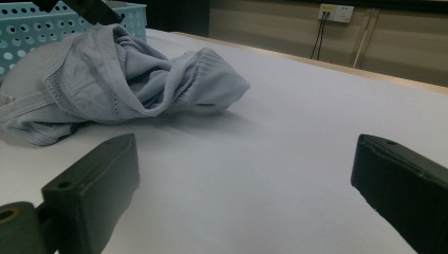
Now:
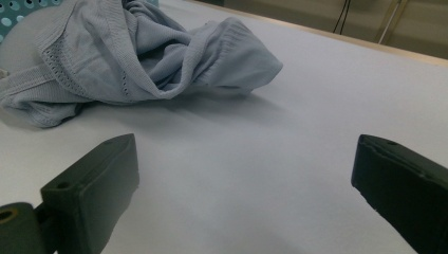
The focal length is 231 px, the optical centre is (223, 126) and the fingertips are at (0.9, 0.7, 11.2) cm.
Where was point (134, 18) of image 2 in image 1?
[124, 50]
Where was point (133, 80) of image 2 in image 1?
[122, 101]
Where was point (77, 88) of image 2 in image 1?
[74, 109]
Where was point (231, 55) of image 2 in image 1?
[206, 78]
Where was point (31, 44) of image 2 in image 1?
[35, 74]
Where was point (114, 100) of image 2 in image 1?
[106, 119]
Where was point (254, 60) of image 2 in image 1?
[225, 82]
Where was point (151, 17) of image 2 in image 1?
[138, 49]
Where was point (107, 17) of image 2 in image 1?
[100, 50]
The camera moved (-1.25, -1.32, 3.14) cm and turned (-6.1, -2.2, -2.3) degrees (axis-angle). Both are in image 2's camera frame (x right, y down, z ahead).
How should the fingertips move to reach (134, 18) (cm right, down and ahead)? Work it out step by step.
Same point in image 1: (124, 50)
Lens distortion: small
With the camera's turn undone = (124, 50) rotated by (6.1, 2.2, 2.3) degrees = (134, 19)
Shift in y = 19 − 18 = 1 px, too small to triangulate
Estimated depth ≈ 18.6 cm
Right of the camera = (x − centre x) × depth / focal length = (134 − 223) × 18.6 / 231 = -7.2 cm
Down from the camera = (y − centre y) × depth / focal length = (18 − 126) × 18.6 / 231 = -8.7 cm
From the fingertips = (right, down, depth) − fingertips = (-7.2, -8.7, 18.6) − (0.9, 0.7, 11.2) = (-8.1, -9.4, 7.4) cm
Between the fingers? no
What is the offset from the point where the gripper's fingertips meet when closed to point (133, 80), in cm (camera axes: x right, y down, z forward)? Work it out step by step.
Same point in image 1: (122, 101)
Lens distortion: small
With the camera's turn undone = (122, 101) rotated by (6.1, 2.2, 2.3) degrees = (132, 72)
Shift in y = 72 − 80 = -8 px, too small to triangulate
Estimated depth ≈ 18.3 cm
Right of the camera = (x − centre x) × depth / focal length = (133 − 223) × 18.3 / 231 = -7.1 cm
Down from the camera = (y − centre y) × depth / focal length = (80 − 126) × 18.3 / 231 = -3.6 cm
From the fingertips = (right, down, depth) − fingertips = (-7.1, -3.6, 18.3) − (0.9, 0.7, 11.2) = (-8.0, -4.3, 7.1) cm
Between the fingers? no
